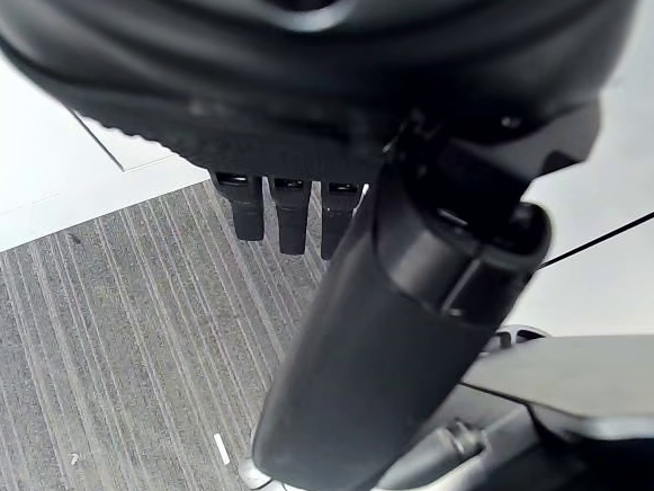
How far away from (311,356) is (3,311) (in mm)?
796

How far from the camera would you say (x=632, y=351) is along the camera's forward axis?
0.199 feet

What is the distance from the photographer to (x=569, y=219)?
26.4cm

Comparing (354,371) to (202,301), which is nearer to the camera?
(354,371)

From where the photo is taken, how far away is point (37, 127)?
0.466 metres

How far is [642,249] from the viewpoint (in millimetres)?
217

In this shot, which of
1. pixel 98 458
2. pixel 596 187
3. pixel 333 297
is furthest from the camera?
pixel 98 458

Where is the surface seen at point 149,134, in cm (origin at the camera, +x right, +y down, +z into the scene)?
(-3.3, -2.1, 6.6)

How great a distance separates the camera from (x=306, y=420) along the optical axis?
0.245ft

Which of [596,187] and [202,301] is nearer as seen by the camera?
[596,187]

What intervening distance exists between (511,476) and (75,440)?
0.723 metres

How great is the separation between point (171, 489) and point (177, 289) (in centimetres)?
32.7

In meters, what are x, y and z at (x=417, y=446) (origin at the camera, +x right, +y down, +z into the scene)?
(0.022, 0.050, 0.082)

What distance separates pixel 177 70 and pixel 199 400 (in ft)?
2.122

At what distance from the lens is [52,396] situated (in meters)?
0.585

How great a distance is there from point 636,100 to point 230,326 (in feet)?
2.011

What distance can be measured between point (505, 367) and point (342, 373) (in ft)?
0.160

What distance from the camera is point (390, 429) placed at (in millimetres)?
70

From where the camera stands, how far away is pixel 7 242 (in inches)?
25.26

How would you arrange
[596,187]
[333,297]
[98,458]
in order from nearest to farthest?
[333,297]
[596,187]
[98,458]

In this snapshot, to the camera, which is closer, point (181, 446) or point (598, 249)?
point (598, 249)

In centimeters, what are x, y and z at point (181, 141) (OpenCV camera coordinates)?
(-2.8, -2.0, 6.8)

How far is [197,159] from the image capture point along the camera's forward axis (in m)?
0.077
